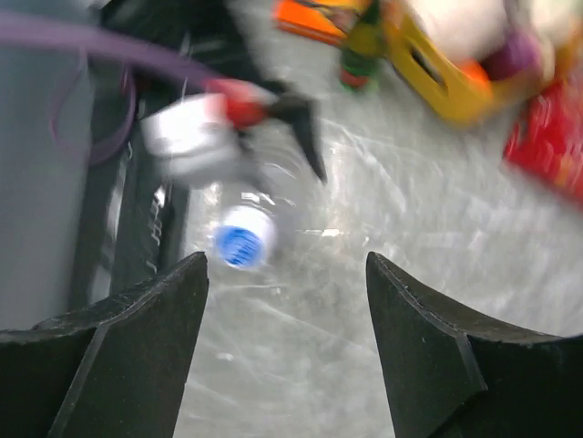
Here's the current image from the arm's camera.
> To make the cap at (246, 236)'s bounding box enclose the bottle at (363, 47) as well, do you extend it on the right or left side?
Right.
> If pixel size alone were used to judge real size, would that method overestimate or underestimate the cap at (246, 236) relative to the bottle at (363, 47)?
Overestimate.
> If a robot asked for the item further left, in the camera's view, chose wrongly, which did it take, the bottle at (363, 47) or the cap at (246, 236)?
The bottle.
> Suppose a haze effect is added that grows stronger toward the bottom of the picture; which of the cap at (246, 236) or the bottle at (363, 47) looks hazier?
The cap.
